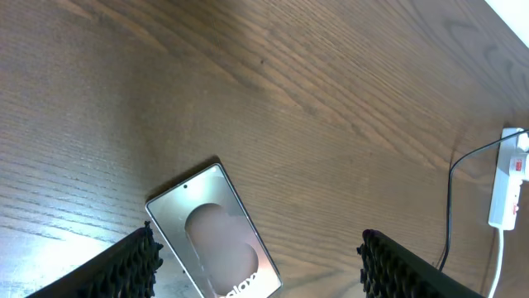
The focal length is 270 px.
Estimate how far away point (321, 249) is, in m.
0.339
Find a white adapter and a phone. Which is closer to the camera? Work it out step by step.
White adapter: pixel (511, 173), depth ≈ 52.0 cm
Phone: pixel (199, 214), depth ≈ 26.6 cm
Compare the depths: 26.6 < 52.0
Closer to the camera: phone
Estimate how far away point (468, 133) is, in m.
0.499
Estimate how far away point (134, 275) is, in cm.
7.6
